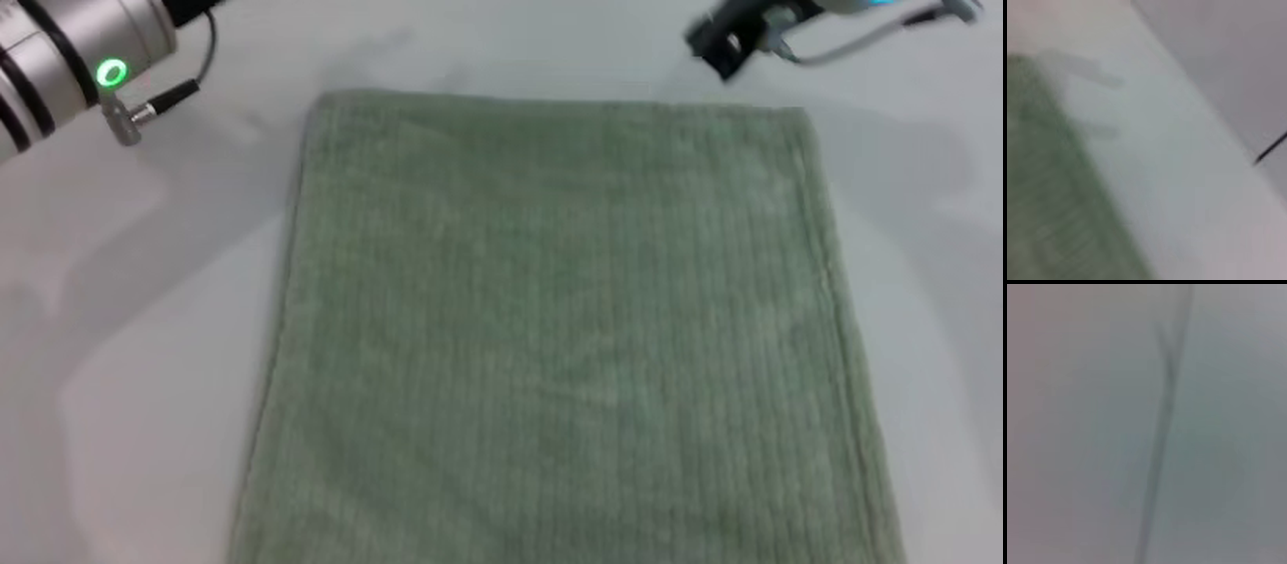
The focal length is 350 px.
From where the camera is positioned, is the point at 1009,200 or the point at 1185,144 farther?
the point at 1185,144

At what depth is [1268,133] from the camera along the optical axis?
321 mm

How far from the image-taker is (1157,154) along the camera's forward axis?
0.293 metres

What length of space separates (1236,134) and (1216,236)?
0.105m

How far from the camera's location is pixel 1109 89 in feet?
1.027

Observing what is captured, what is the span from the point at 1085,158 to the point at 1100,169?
0.014 metres

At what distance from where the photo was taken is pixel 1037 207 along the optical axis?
0.238m

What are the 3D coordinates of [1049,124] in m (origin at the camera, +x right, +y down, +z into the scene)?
(-0.076, -0.012, 0.274)

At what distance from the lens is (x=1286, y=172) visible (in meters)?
0.319

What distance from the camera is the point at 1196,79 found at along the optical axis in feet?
1.158

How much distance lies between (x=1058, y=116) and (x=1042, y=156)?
0.039 m

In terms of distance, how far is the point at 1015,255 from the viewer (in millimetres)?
218

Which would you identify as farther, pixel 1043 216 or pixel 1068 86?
pixel 1068 86

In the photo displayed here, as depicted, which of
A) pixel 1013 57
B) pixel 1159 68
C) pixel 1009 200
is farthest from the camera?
pixel 1159 68

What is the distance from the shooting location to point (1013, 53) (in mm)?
299

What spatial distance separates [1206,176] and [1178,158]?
27 mm

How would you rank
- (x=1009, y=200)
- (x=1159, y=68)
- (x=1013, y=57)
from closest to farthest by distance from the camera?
(x=1009, y=200)
(x=1013, y=57)
(x=1159, y=68)

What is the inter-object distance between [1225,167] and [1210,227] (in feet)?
0.195

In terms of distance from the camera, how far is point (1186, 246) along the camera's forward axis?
0.854 feet

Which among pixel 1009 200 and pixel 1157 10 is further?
pixel 1157 10

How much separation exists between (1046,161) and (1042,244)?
0.060 meters

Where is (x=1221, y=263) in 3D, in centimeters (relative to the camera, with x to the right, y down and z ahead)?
(5.4, 9.0, 26.2)

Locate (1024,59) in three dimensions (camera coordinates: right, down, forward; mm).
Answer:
(-104, -68, 299)
